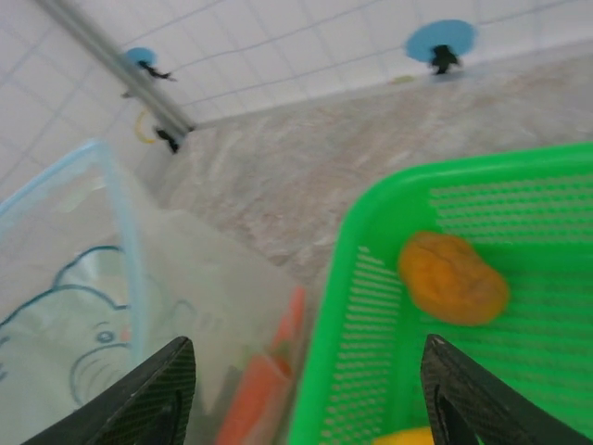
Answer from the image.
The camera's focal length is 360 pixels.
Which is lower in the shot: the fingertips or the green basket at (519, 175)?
the fingertips
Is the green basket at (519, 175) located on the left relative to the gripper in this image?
no
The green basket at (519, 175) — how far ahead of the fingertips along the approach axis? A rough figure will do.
approximately 18cm
